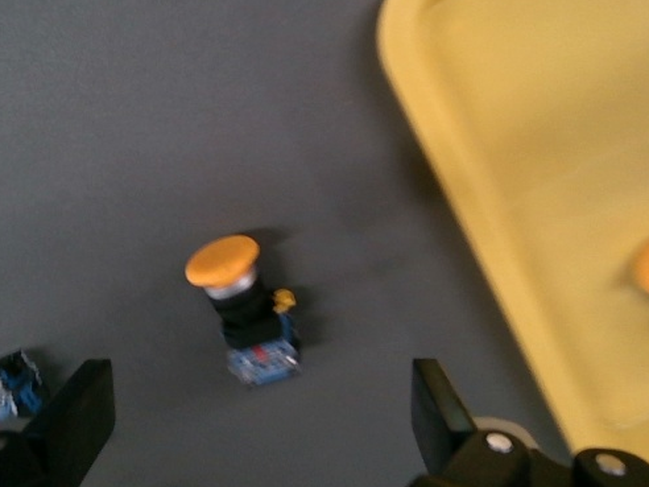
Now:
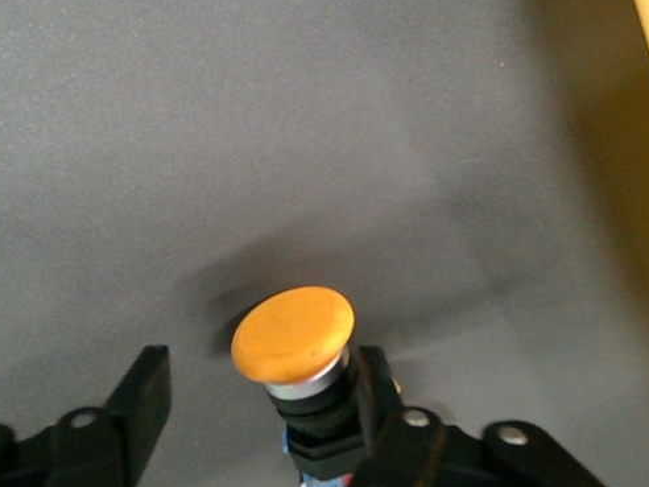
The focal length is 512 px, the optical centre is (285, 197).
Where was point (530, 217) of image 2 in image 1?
[375, 195]
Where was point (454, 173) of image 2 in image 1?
[325, 167]
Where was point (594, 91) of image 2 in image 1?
[407, 119]
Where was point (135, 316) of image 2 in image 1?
[133, 251]
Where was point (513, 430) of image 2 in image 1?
on the gripper
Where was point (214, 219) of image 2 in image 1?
[179, 192]
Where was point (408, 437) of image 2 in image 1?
on the gripper
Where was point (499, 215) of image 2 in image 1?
[355, 194]
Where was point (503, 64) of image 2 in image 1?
[349, 102]
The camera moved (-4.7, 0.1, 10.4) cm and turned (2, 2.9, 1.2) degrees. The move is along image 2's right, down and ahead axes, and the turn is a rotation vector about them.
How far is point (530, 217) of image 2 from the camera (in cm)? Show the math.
Match in image 1: (375, 195)
Lens distortion: small
Without the rotation = (375, 195) rotated by (-2, -2.9, -1.2) degrees = (349, 211)
Disparity in x = 349 - 530 = -181 px
Pixels from centre = 349 - 285 = 64 px
Depth = (focal length * move right - pixels from centre * move ahead) / disparity = (512 * (-4.7) - 64 * 10.4) / (-181) = (-2406.4 - 665.6) / (-181) = -3072 / (-181) = 17.0 cm
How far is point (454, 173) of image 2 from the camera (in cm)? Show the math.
Match in image 1: (325, 167)
Lens distortion: small
Without the rotation = (325, 167) rotated by (-2, -2.9, -1.2) degrees = (299, 184)
Disparity in x = 299 - 454 = -155 px
Pixels from centre = 299 - 285 = 14 px
Depth = (focal length * move right - pixels from centre * move ahead) / disparity = (512 * (-4.7) - 14 * 10.4) / (-155) = (-2406.4 - 145.6) / (-155) = -2552 / (-155) = 16.5 cm
